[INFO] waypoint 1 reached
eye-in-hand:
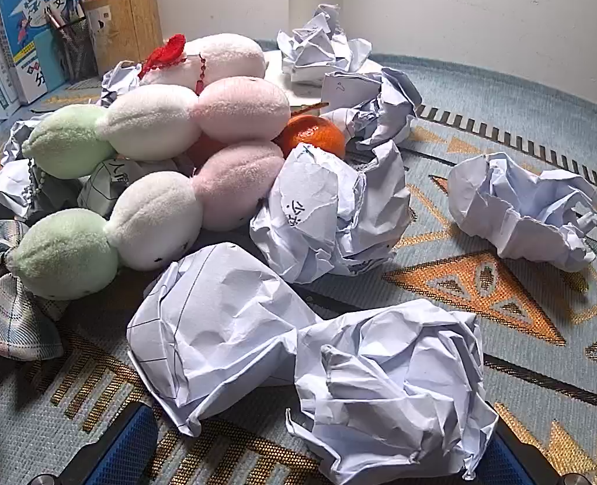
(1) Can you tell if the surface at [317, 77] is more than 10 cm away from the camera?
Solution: yes
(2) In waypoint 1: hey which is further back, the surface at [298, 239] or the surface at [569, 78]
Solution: surface at [569, 78]
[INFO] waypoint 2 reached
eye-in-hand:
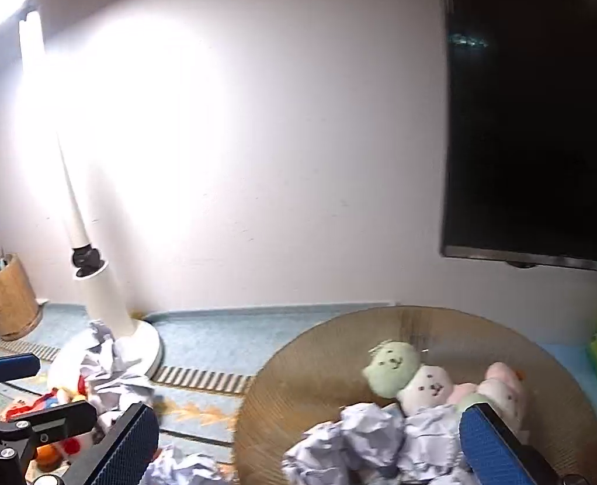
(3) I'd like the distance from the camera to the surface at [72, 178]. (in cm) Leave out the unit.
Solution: 37.9
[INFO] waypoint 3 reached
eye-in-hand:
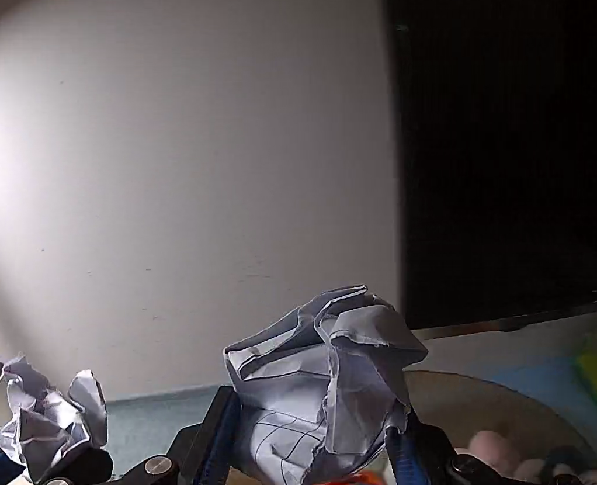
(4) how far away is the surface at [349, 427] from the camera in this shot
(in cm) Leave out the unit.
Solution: 8.4
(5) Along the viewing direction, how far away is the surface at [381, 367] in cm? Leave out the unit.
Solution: 9.2
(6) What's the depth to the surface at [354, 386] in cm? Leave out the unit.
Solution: 8.8
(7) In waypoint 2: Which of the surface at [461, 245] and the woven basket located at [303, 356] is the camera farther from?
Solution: woven basket located at [303, 356]
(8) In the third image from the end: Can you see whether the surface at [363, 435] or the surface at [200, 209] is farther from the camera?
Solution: surface at [200, 209]
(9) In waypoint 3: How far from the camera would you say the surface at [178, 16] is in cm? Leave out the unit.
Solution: 16.1
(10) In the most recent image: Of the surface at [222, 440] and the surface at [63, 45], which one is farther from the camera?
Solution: surface at [63, 45]
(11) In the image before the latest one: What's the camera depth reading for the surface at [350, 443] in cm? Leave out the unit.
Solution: 18.6
